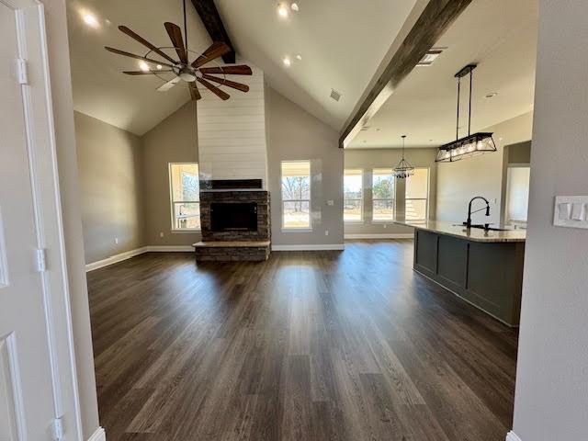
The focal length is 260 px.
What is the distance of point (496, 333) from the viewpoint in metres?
2.52

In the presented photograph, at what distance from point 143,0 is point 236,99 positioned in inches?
92.6

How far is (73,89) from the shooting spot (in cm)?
450

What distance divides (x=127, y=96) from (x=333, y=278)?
17.9 feet

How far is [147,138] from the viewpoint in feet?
22.5

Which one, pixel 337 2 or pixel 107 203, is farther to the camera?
pixel 107 203

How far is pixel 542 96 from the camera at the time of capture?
114 cm

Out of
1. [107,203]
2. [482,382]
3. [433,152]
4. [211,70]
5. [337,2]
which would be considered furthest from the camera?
[433,152]

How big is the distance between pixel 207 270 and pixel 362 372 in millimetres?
3765

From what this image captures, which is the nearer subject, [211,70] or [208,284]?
[211,70]

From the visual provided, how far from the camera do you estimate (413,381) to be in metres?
1.88

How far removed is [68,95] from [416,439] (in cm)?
246

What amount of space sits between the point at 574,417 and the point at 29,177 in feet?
7.72

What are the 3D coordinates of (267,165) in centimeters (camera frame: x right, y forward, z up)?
(-63, 639, 132)

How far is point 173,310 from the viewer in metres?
3.20

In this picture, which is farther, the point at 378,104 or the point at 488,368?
the point at 378,104

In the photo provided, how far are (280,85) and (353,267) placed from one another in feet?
14.3

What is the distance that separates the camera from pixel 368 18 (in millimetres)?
2572

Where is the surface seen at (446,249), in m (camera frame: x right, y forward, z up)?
(2.18, 3.78, -0.41)

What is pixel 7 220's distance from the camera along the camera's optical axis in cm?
100

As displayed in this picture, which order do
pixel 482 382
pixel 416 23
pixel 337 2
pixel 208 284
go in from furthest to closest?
pixel 208 284 > pixel 337 2 > pixel 416 23 > pixel 482 382

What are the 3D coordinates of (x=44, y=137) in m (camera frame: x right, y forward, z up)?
(-1.03, 1.09, 0.34)

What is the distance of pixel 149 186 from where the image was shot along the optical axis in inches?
274
